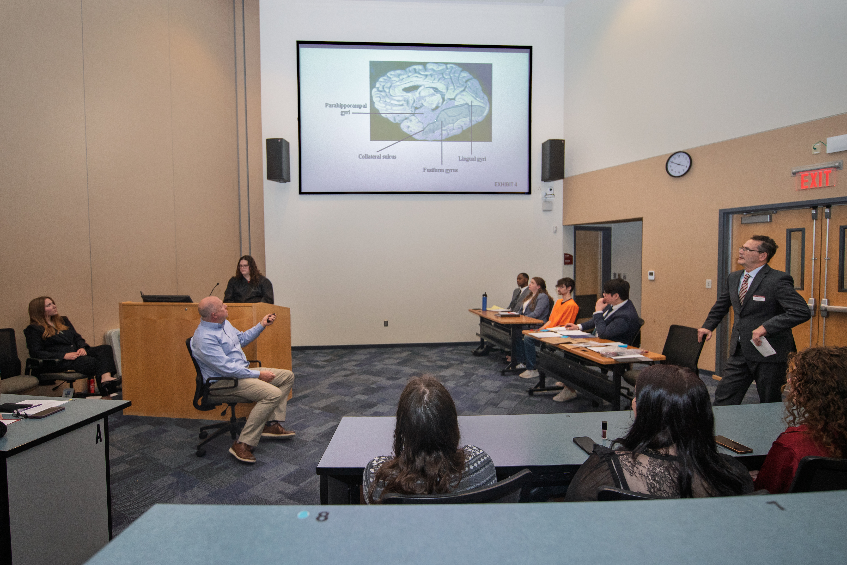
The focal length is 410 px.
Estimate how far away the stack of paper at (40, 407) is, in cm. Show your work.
Edges: (23, 400), (71, 400)
True span across the line of sight ~ 23.1 cm
Apparent span = 71 - 23 = 48 px
Distance = focal length * true span / apparent span = 410 * 23.1 / 48 = 197.3 cm
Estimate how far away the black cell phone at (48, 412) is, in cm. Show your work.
Edges: (30, 418), (64, 406)
True span across the line of sight ~ 16.7 cm
Apparent span = sqrt((64 - 30)**2 + (418 - 406)**2) = 36 px
Distance = focal length * true span / apparent span = 410 * 16.7 / 36 = 190.2 cm
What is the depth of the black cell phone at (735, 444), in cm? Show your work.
Edges: (715, 436), (751, 452)
True span across the line of sight ~ 15.9 cm
Apparent span = sqrt((751 - 715)**2 + (452 - 436)**2) = 39 px
Distance = focal length * true span / apparent span = 410 * 15.9 / 39 = 167.2 cm
